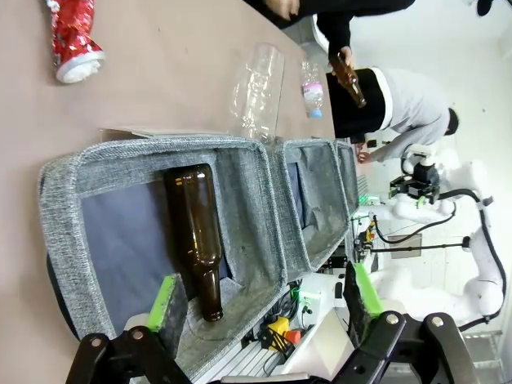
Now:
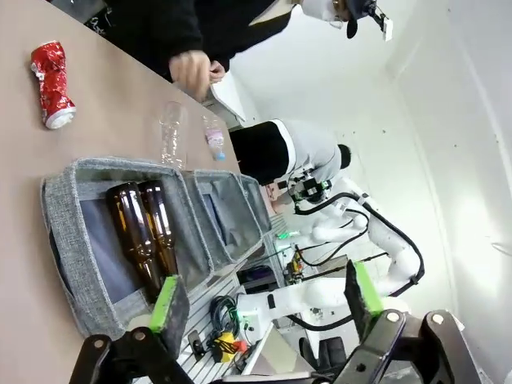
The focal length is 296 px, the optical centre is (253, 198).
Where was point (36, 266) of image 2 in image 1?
[31, 297]
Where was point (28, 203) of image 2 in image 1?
[20, 206]
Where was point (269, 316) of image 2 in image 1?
[332, 303]
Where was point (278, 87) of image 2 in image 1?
[380, 40]
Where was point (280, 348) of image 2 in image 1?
[333, 332]
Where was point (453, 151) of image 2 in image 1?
out of view
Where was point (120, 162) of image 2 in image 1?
[168, 144]
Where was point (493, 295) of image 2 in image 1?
out of view
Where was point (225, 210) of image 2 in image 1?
[312, 184]
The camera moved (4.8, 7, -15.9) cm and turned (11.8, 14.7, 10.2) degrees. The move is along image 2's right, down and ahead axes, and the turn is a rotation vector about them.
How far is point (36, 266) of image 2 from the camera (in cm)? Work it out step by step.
Match in image 1: (31, 297)
Lens distortion: too large to triangulate
Depth ≈ 27.3 cm
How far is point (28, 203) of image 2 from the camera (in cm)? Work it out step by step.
Match in image 1: (20, 206)
Lens distortion: too large to triangulate
Depth ≈ 28.6 cm
